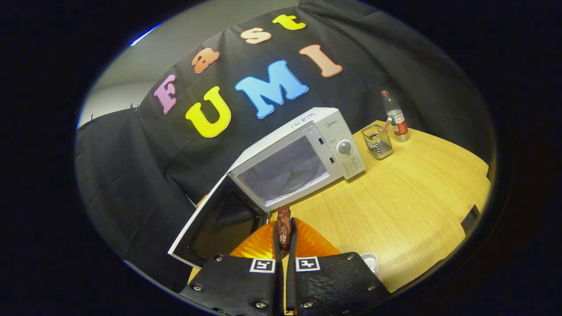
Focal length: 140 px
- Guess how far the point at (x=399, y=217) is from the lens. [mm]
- Approximately 213 mm.
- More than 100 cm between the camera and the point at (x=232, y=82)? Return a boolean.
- False
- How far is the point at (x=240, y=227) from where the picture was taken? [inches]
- Approximately 13.2 in.
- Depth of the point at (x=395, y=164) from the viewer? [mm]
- Approximately 343 mm.
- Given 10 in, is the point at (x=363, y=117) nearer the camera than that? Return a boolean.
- False
